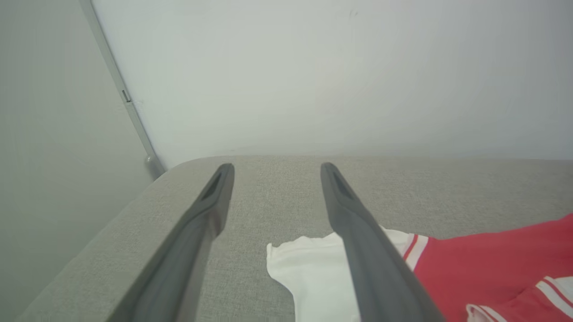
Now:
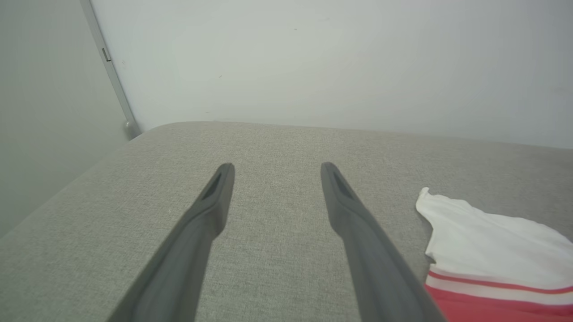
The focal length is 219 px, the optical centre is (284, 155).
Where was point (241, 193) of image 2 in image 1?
[266, 244]
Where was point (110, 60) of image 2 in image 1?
[130, 100]
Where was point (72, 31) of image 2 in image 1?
[94, 77]
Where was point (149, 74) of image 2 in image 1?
[167, 111]
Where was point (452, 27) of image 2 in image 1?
[466, 44]
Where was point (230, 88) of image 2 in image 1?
[245, 119]
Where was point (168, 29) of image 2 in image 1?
[184, 69]
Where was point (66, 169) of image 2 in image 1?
[92, 209]
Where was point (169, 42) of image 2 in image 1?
[185, 80]
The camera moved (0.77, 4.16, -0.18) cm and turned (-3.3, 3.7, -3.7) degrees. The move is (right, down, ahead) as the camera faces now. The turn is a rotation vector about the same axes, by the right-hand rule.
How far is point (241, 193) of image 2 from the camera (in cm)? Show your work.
In image 1: (266, 244)
Lens distortion: small
With the camera's turn undone = (266, 244) rotated by (3.3, -3.7, 3.7) degrees = (247, 229)
Parallax in y = 229 - 193 = 36 px
Pixels from centre = 229 - 155 = 74 px
Depth = (focal length * move down - pixels from centre * move ahead) / parallax = (219 * 4.16 - 74 * (-0.18)) / 36 = (911.04 - (-13.32)) / 36 = 924.36 / 36 = 25.7 cm
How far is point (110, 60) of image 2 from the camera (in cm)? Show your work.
In image 1: (130, 100)
Lens distortion: too large to triangulate
Estimated depth: about 62.5 cm
